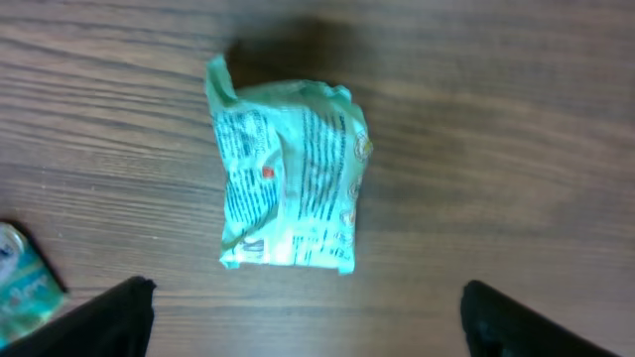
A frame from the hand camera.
Input: In gripper terms, how much left/right and up/down until the tool tip points at the green packet at (x=294, y=144), in centimetres?
Output: left: 0.8 centimetres and up: 3.0 centimetres
Input: how far in front of the tool tip is the green packet at (x=294, y=144), along the approach
Report lengths in centimetres.
Output: roughly 4.9 centimetres
